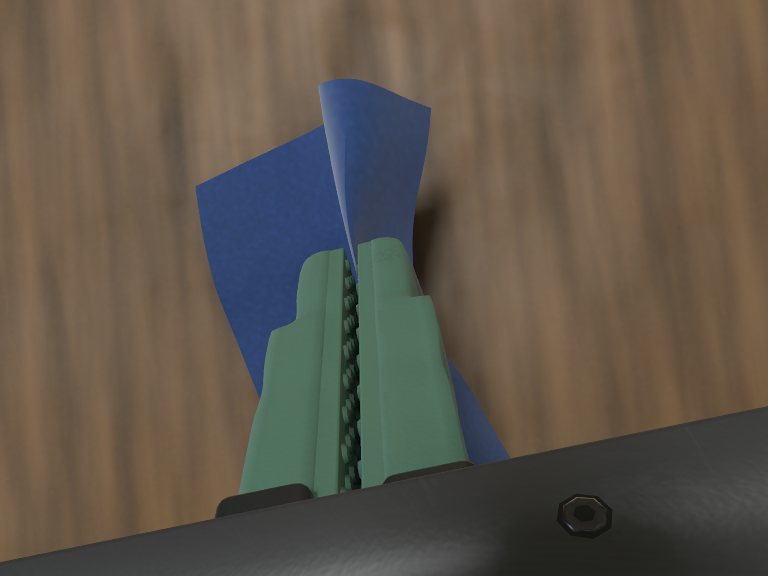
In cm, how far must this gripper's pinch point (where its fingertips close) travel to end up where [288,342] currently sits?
3.9

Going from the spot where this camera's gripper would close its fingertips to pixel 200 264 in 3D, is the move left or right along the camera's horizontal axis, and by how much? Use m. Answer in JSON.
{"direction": "left", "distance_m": 0.056}

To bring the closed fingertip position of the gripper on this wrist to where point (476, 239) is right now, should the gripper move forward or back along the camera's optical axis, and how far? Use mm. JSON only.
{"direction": "forward", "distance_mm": 54}

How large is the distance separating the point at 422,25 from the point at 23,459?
0.644 feet

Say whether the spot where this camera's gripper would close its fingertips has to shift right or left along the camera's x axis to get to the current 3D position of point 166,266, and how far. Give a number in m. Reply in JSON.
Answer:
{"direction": "left", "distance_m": 0.067}

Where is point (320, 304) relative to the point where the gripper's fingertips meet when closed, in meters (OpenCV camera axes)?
(-0.007, 0.005, -0.026)

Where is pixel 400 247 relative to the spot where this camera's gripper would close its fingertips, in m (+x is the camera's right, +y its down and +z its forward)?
(0.009, -0.007, -0.011)

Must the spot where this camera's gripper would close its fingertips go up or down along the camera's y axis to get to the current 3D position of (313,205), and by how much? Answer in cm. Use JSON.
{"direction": "up", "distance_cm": 2.5}

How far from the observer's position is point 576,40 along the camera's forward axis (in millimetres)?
207

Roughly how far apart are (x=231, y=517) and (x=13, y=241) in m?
0.194

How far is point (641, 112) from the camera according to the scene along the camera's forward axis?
8.04 inches

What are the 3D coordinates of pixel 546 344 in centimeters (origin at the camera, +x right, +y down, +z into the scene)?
(5.1, 1.8, 20.3)

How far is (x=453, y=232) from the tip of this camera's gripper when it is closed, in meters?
0.064

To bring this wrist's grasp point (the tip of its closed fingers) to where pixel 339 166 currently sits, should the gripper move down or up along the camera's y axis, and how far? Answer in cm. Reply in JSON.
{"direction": "up", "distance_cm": 2.7}

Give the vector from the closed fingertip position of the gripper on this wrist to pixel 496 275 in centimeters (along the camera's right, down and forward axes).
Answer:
(4.1, -0.2, 5.3)

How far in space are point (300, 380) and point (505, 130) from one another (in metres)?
0.132

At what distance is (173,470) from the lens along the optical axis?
211mm

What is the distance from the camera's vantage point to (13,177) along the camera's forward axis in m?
0.222

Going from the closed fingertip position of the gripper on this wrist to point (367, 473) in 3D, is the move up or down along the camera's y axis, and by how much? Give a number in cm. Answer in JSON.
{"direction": "down", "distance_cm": 2.6}

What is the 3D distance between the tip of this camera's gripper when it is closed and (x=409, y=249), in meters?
0.023
